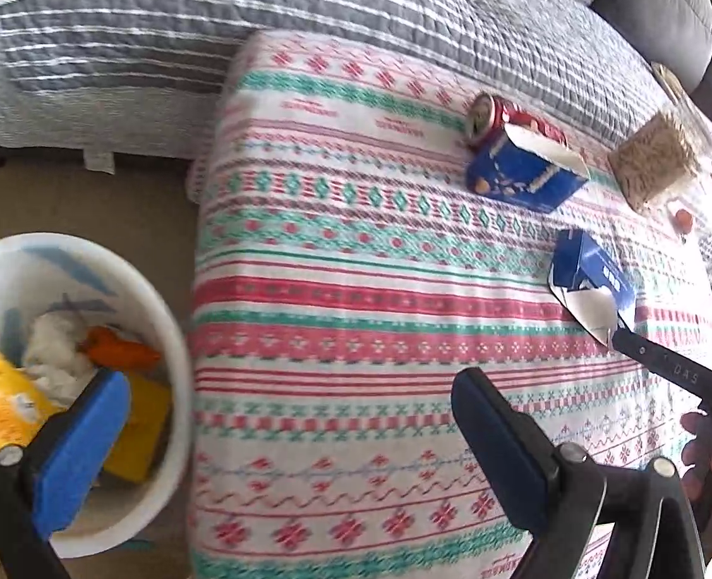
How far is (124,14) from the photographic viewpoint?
23.5cm

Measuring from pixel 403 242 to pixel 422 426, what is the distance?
0.109m

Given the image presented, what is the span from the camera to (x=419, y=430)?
7.90 inches

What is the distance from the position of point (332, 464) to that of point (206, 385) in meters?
0.073

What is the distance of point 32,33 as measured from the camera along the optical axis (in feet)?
0.699

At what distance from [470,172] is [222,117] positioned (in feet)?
0.612

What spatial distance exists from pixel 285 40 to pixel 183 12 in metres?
0.104

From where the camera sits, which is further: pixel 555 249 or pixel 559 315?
pixel 555 249

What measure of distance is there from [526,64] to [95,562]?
786 millimetres

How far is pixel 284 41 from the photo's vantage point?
261mm

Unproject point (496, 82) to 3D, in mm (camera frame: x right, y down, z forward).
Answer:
(156, -210, 349)

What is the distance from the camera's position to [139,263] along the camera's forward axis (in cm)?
47.8

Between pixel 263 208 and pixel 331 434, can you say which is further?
pixel 263 208

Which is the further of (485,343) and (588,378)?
(588,378)

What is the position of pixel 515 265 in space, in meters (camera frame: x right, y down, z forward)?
(0.118, -0.016, 0.270)

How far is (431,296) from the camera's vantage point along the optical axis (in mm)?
232

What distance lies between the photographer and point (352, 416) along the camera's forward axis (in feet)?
0.623

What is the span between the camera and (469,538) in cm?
18.8

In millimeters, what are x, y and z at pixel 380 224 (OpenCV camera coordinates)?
(15, -40, 236)

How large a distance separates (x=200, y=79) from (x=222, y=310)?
0.897 feet

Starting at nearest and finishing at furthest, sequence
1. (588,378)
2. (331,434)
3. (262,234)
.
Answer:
1. (331,434)
2. (262,234)
3. (588,378)

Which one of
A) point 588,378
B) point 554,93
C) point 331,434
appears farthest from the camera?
point 554,93

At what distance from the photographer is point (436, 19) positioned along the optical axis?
306 mm
